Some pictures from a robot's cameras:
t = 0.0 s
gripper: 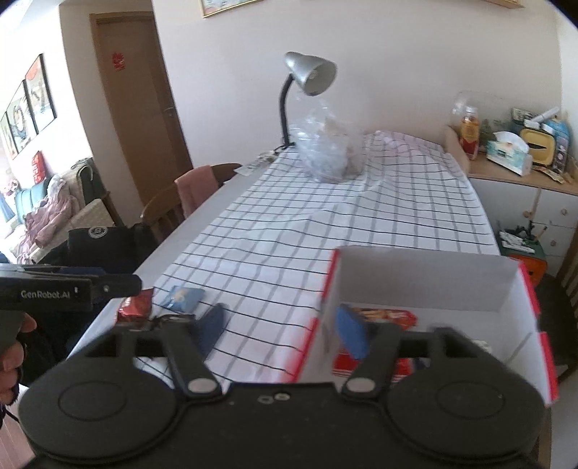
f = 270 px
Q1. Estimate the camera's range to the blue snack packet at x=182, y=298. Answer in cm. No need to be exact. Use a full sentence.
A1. The photo places the blue snack packet at x=182, y=298 at a depth of 46 centimetres.

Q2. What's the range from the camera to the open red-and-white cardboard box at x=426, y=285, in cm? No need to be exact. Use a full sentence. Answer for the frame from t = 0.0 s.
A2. The open red-and-white cardboard box at x=426, y=285 appears at a camera distance of 35 centimetres.

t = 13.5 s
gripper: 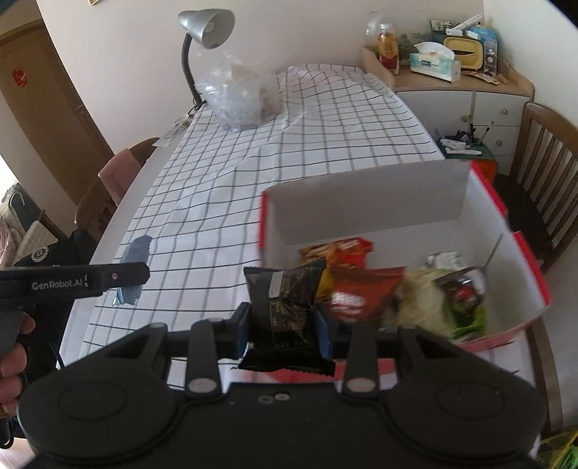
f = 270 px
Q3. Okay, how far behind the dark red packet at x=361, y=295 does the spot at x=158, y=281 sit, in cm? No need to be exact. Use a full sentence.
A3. Along the optical axis, the spot at x=158, y=281 lies beyond the dark red packet at x=361, y=295 by 18 centimetres.

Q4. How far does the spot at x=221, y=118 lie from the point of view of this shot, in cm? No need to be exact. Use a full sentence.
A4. From the lens, the spot at x=221, y=118 is about 70 centimetres away.

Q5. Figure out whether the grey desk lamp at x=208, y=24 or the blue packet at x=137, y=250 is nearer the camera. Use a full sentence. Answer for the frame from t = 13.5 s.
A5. Of the blue packet at x=137, y=250 and the grey desk lamp at x=208, y=24, the lower depth value goes to the blue packet.

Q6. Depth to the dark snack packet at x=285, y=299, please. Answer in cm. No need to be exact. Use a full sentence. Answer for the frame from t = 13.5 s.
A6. The dark snack packet at x=285, y=299 appears at a camera distance of 13 centimetres.

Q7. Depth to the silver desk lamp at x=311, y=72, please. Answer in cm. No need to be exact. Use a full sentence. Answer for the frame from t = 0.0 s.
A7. The silver desk lamp at x=311, y=72 is at a depth of 68 centimetres.

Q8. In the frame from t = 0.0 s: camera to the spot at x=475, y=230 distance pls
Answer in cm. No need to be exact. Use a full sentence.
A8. Along the camera's viewing axis, the spot at x=475, y=230 is 49 centimetres out.

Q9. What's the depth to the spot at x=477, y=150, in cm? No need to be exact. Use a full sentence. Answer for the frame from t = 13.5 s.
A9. From the lens, the spot at x=477, y=150 is about 64 centimetres away.

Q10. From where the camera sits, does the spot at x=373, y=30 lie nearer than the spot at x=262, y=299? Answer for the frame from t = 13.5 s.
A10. No.

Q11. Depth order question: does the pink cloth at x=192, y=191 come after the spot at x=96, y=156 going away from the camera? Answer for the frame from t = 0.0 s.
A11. No.

